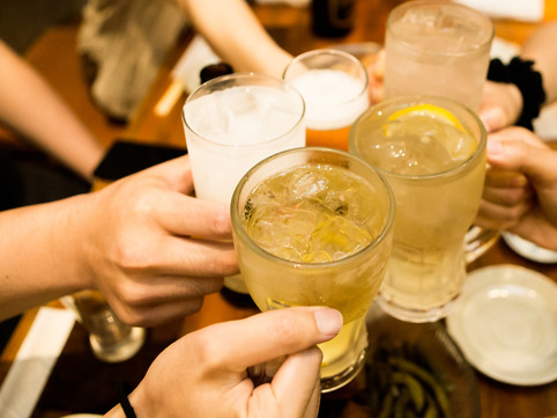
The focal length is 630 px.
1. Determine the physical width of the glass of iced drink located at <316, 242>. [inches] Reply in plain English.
The glass of iced drink located at <316, 242>: about 3.6 inches.
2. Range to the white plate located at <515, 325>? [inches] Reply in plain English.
21.8 inches.
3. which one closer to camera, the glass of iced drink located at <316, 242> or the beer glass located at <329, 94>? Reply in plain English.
The nearer one is the glass of iced drink.
